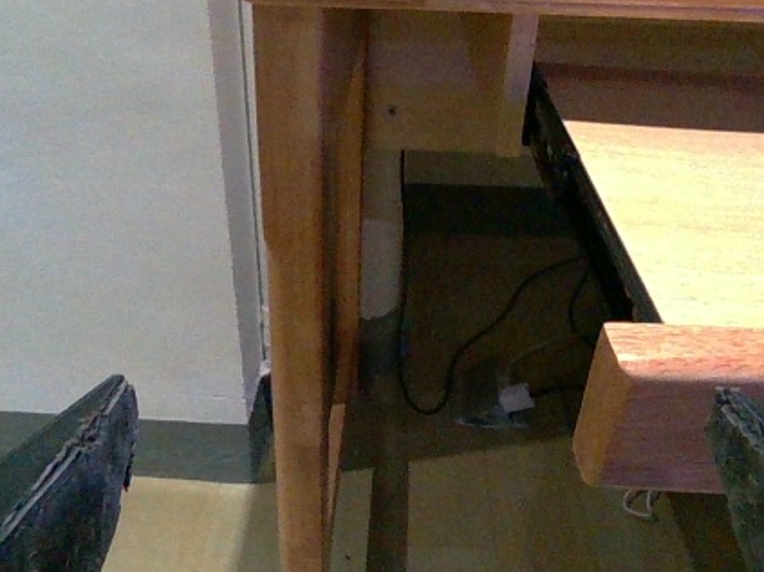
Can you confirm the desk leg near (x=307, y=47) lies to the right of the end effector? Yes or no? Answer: no
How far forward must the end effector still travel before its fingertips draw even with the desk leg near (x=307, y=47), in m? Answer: About 0.296 meters along the axis.
